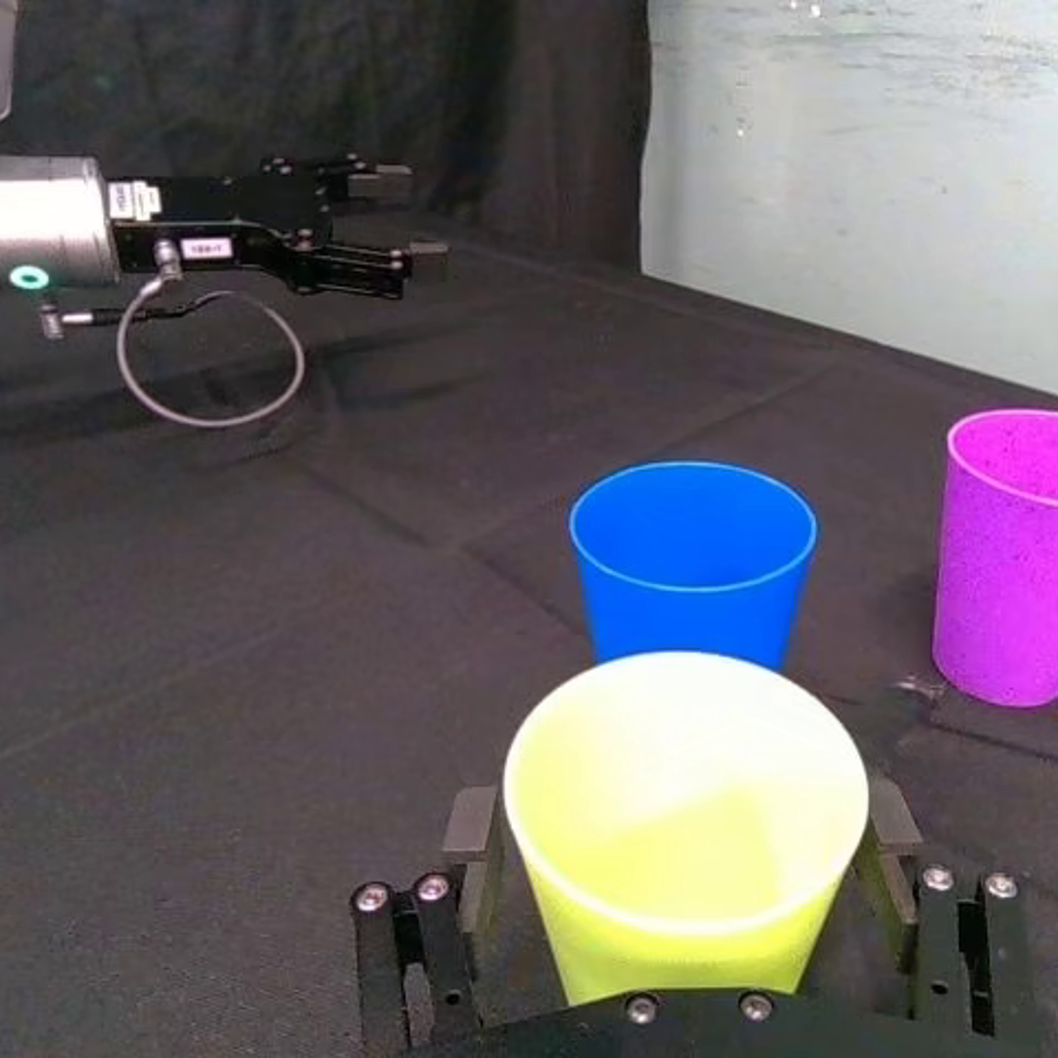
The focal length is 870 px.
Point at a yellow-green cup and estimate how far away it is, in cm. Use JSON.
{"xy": [688, 792], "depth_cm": 18.3}
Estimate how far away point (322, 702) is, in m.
0.287
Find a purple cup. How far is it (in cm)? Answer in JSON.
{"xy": [1041, 571], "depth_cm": 24.6}
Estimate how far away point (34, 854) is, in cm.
23.7
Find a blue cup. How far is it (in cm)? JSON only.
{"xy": [693, 549], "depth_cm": 26.6}
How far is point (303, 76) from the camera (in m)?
0.786
